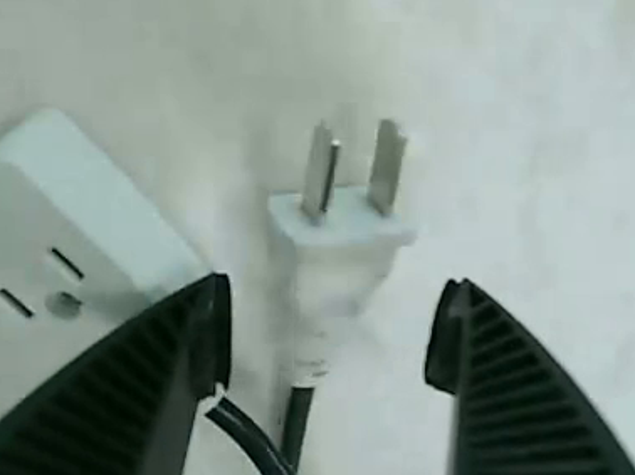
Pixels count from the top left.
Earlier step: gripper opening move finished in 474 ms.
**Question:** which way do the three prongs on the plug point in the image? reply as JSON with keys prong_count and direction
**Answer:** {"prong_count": 2, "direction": "up", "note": "the plug has two prongs, not three"}

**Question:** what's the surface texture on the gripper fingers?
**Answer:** The black fingers have a row of parallel ridges.

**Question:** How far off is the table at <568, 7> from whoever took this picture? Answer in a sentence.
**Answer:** The image puts the table at <568, 7> at a depth of 117 millimetres.

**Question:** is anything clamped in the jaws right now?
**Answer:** No, the jaws are open and nothing is clamped between them.

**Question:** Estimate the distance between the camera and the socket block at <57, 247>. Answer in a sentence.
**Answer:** The estimated depth of the socket block at <57, 247> from the camera is 131 millimetres.

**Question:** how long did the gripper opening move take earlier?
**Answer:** It took 474 ms.

